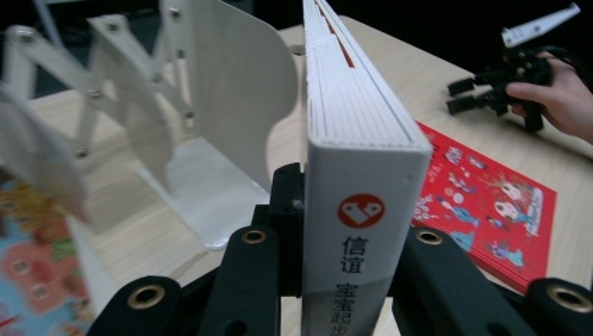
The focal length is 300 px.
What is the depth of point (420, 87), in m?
0.55
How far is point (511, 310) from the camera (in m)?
0.05
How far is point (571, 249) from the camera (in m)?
0.33
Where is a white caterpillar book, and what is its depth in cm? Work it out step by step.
Pixel: (369, 149)
Endpoints: (306, 167), (426, 168)
Size in the image = √((426 - 306)² + (168 - 167)²) = 120 px
Physical size ≈ 1.9 cm
Distance = focal length · physical size / size in the image = 300 · 1.9 / 120 = 4.8 cm
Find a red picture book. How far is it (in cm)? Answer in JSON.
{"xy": [483, 202], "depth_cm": 35.1}
